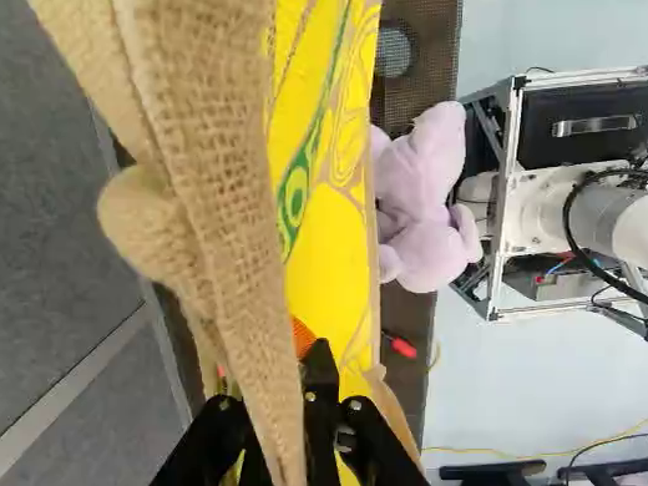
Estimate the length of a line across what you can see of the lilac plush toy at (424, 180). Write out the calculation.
True size ≈ 27.3 cm
Opposite edges: (420, 116), (433, 289)
Apparent size = √((433 − 420)² + (289 − 116)²) = 173 px
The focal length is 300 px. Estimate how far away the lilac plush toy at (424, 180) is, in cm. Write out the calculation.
Distance from the camera = focal length × true size / apparent size = 300 × 27.3 / 173 = 47.3 cm
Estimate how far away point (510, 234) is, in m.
0.65
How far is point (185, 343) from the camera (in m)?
0.72
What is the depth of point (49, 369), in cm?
41.1
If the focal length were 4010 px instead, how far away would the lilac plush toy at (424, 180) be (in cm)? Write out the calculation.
Distance from the camera = focal length × true size / apparent size = 4010 × 27.3 / 173 = 632.8 cm
